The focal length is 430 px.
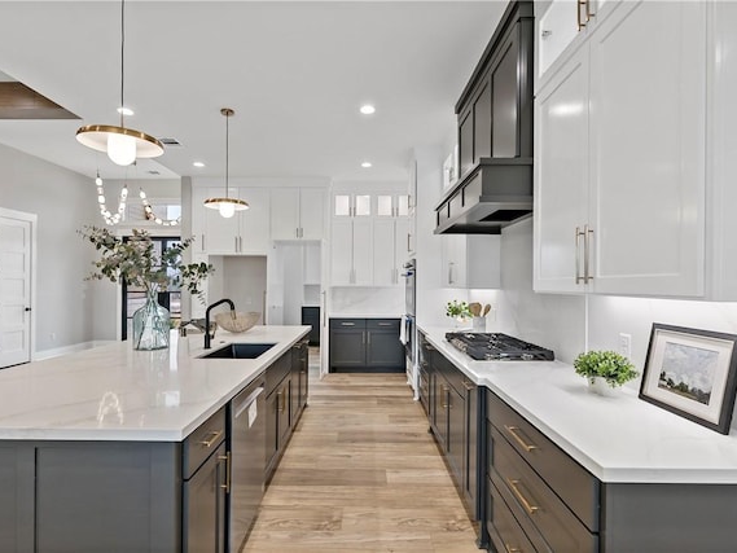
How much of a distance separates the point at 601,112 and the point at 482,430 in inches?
58.7

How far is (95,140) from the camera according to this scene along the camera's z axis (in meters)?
2.20

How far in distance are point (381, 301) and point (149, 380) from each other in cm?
520

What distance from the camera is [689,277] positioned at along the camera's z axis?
1133 mm

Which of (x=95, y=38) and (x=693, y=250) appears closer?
(x=693, y=250)

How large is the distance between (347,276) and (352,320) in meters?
0.67

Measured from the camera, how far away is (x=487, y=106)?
8.72ft

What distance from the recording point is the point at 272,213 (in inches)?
254

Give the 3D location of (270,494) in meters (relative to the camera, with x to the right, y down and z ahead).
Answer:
(-0.62, 1.37, 2.71)

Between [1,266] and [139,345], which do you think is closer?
[139,345]

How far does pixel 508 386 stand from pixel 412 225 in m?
3.52

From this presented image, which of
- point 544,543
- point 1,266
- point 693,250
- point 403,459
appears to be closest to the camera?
point 693,250

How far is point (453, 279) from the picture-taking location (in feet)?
13.6

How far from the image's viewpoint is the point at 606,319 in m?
2.00

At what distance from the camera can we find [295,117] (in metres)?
4.07

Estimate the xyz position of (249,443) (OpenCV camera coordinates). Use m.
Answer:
(-0.60, 0.84, 2.16)

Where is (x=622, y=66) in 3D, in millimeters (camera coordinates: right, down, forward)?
(829, -685, 1412)

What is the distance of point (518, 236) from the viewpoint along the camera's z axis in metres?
3.15

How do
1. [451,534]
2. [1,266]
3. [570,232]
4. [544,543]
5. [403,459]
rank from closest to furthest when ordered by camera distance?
[544,543], [570,232], [451,534], [403,459], [1,266]

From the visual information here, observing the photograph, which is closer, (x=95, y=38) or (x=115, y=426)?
(x=115, y=426)

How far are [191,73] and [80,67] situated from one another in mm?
761

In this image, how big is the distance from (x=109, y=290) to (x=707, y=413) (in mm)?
8625

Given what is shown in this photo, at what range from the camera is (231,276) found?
701 centimetres
